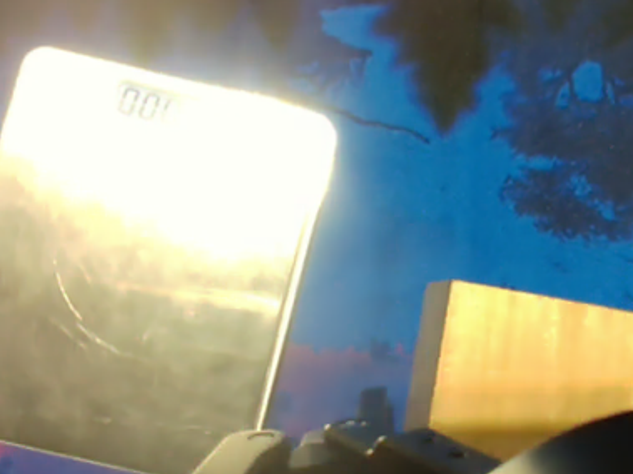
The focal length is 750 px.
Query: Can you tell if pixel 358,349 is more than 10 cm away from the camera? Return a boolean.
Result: True
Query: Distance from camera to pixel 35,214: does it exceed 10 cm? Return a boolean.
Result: True
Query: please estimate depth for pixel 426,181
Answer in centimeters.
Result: 26.4 cm.
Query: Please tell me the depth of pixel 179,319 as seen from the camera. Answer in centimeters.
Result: 25.1 cm.
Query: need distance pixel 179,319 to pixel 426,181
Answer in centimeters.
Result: 9.6 cm.
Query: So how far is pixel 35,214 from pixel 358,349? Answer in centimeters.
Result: 11.5 cm.
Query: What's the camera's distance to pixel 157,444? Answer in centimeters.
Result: 24.9 cm.
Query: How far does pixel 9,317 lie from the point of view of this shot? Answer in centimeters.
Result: 25.3 cm.
